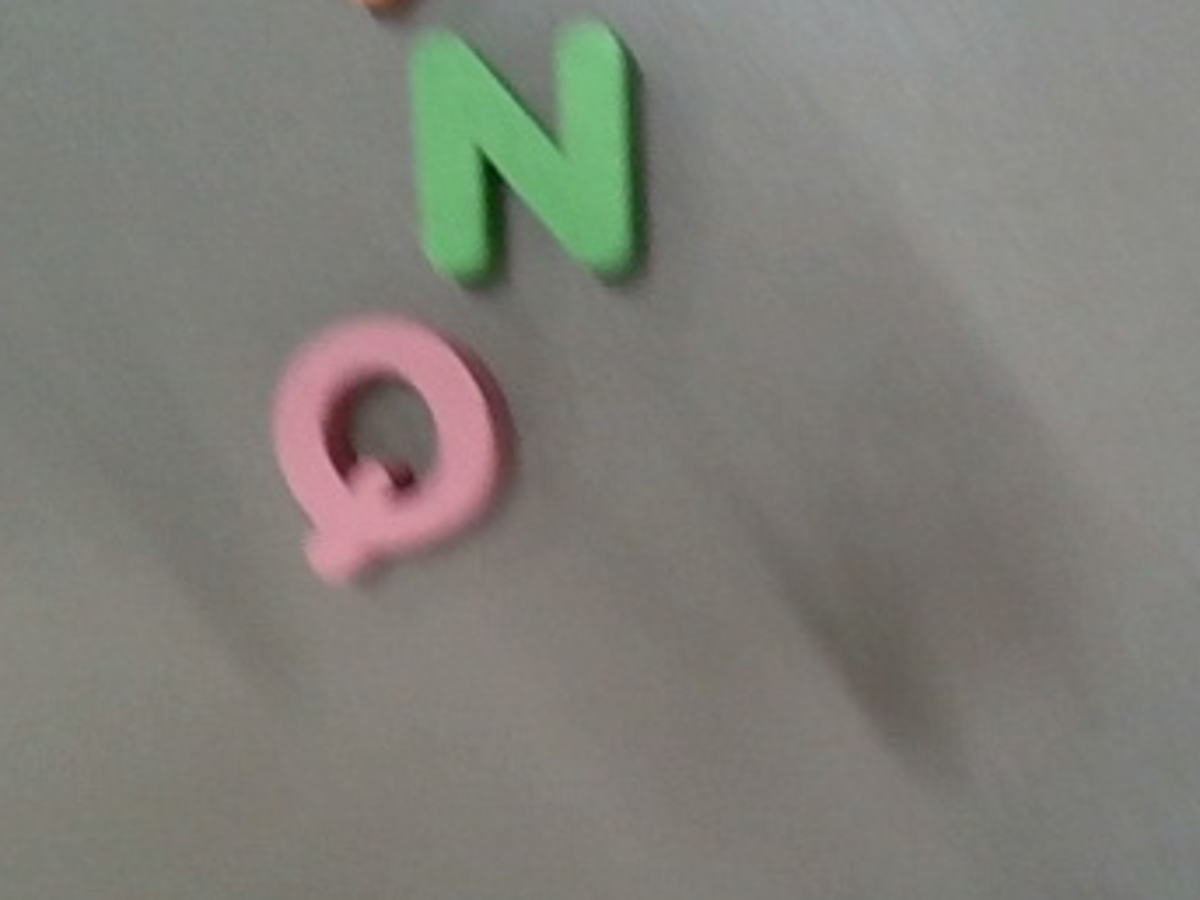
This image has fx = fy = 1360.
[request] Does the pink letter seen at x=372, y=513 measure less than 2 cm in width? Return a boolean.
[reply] false
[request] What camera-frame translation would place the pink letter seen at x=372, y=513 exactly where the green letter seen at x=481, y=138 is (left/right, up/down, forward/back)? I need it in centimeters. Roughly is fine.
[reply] 2 cm to the right / 5 cm up / 1 cm back
